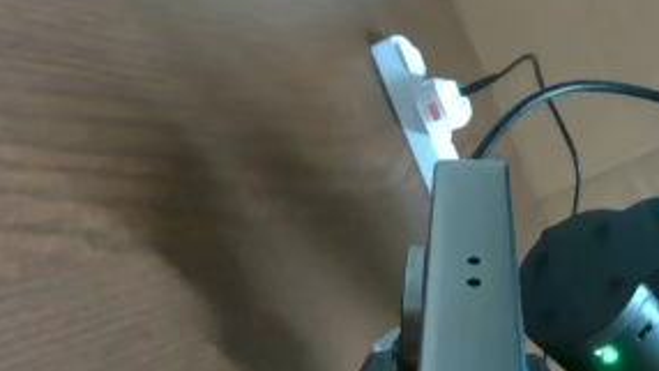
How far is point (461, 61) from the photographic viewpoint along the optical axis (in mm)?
1019

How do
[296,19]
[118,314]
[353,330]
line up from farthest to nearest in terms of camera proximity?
[296,19] → [353,330] → [118,314]

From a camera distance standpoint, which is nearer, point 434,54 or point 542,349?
point 542,349

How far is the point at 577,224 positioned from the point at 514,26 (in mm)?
824

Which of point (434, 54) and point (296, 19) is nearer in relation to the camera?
point (296, 19)

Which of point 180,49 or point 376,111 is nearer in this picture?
point 180,49

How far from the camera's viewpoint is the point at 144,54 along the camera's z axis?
41.8 cm

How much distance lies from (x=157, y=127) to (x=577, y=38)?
75.7 cm

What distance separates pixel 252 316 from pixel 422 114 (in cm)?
32.5

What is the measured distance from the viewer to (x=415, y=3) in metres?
0.940

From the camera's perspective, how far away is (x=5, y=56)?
33.6 cm

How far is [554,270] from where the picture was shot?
0.266 m

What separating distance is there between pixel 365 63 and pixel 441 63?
0.261 metres

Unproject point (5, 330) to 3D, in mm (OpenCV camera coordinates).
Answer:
(-109, 49, 289)

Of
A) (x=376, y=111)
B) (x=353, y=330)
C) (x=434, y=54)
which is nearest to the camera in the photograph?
(x=353, y=330)

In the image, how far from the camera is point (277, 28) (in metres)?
0.565

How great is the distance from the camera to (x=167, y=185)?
1.290 ft

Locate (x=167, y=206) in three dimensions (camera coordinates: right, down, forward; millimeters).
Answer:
(-76, 9, 387)

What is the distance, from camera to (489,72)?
1.064 meters

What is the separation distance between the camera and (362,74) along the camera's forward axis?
68.0 cm

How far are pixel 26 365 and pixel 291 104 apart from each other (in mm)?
288

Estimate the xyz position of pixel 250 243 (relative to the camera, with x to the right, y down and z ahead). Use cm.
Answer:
(-4.1, 3.1, 43.3)
